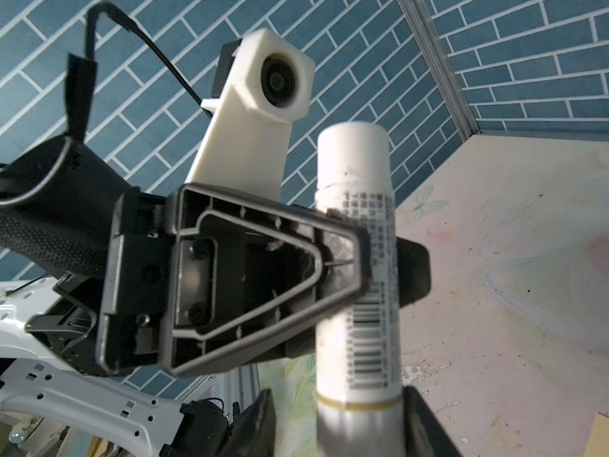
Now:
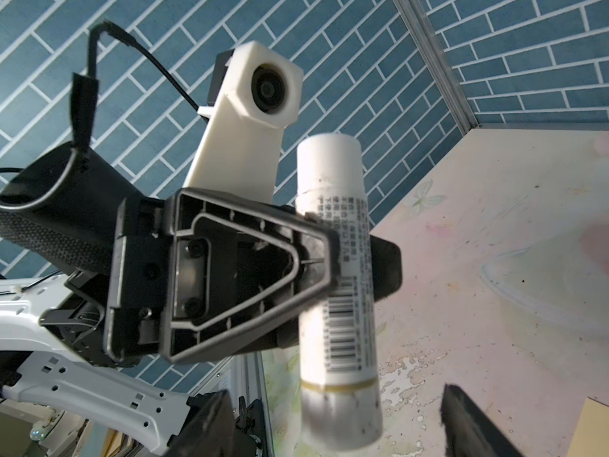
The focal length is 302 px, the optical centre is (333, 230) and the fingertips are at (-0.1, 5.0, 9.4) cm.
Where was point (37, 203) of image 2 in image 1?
[24, 198]
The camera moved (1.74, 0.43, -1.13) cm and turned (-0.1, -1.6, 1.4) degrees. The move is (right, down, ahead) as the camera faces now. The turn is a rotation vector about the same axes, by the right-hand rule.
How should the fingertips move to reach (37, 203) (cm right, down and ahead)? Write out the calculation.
Same point in image 1: (24, 198)
Lens distortion: small
Corrected for the turn = (24, 198) rotated by (0.1, 1.6, -1.4) degrees = (40, 206)
Parallax in x = 40 - 37 = 3 px, too small to triangulate
Depth by eye ≈ 15.3 cm
Right of the camera = (x - centre x) * depth / focal length = (37 - 333) * 15.3 / 302 = -15.0 cm
Down from the camera = (y - centre y) * depth / focal length = (203 - 230) * 15.3 / 302 = -1.4 cm
Offset = (right, down, depth) - fingertips = (-15.0, -1.4, 15.3) - (-0.1, 5.0, 9.4) = (-14.9, -6.4, 5.9) cm
Would closing now pinch that exact spot? no
